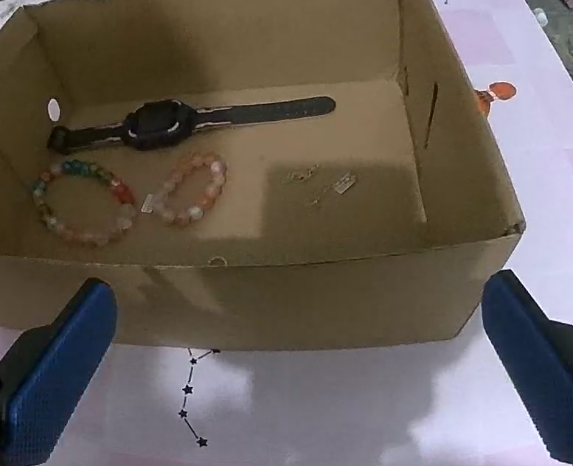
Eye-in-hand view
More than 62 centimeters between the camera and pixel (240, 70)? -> no
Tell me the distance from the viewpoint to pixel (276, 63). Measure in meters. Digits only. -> 0.332
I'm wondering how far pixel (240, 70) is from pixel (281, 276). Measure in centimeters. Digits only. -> 23.6
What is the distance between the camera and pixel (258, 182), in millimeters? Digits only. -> 304
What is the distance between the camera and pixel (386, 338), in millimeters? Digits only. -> 220
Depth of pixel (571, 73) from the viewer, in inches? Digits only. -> 38.6
